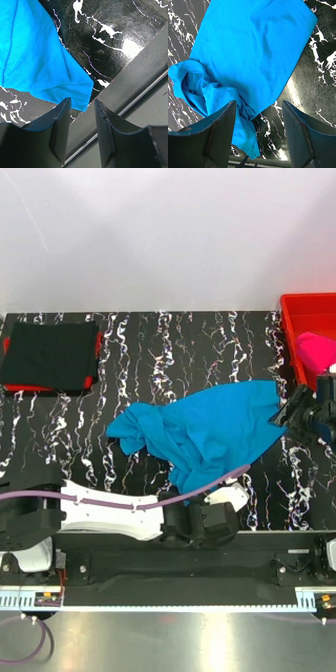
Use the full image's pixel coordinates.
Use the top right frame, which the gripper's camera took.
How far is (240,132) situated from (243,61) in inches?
6.02

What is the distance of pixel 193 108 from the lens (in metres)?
0.363

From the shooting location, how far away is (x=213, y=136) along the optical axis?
3.15 inches

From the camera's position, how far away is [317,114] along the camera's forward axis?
0.248 metres

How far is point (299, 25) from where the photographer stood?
21.4 centimetres

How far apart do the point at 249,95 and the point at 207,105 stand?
0.304ft

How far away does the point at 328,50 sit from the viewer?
209 millimetres

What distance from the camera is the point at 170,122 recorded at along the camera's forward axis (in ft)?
2.104

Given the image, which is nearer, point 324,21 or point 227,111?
point 227,111

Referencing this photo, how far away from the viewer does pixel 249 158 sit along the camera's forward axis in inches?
15.98

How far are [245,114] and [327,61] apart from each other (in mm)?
203

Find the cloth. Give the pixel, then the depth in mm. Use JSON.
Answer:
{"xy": [251, 52], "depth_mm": 282}

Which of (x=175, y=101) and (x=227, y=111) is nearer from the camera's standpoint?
(x=227, y=111)

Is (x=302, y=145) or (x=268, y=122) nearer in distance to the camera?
(x=302, y=145)

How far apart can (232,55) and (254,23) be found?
0.096m

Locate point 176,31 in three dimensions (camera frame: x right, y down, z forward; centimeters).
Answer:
(-22.0, -15.3, 41.1)

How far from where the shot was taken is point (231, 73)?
12.97 inches

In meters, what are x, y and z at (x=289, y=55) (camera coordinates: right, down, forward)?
(0.066, -0.050, 0.239)
